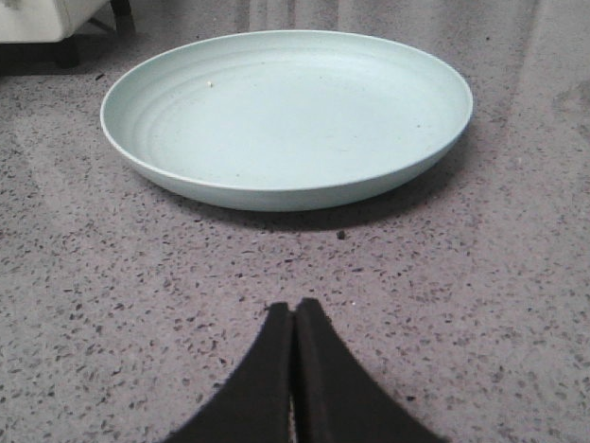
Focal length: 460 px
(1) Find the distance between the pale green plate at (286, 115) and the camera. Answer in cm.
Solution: 28.4
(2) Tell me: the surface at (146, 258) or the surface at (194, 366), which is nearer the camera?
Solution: surface at (194, 366)
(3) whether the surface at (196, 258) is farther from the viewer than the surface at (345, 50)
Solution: no
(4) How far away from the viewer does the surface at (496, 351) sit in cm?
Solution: 15.5
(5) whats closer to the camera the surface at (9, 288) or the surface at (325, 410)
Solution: surface at (325, 410)
